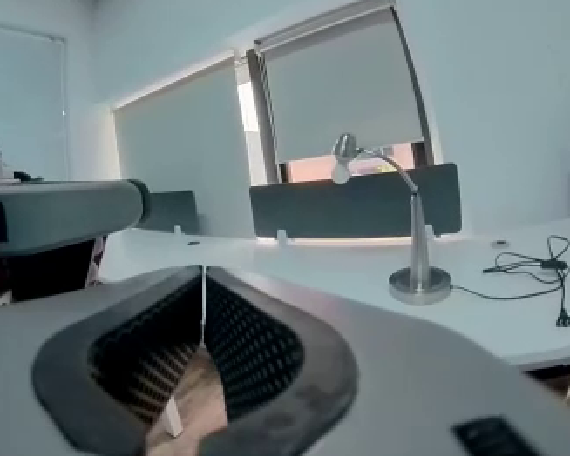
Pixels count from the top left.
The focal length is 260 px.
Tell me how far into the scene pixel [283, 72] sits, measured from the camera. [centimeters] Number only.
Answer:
119.7
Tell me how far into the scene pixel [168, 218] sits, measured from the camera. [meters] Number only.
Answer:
1.454
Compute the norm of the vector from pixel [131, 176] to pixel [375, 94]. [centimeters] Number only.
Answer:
173.4
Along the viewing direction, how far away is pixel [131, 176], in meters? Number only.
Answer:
1.755
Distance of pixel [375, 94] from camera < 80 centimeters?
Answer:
No
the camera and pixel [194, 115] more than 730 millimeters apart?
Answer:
Yes
